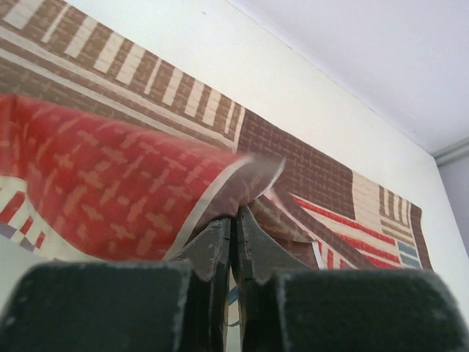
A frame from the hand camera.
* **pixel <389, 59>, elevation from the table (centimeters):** 7.9
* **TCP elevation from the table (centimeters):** 9.2
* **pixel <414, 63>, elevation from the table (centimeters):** 10.2
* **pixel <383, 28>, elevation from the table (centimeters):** 10.7
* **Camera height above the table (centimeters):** 20.8
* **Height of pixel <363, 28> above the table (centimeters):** 8.8
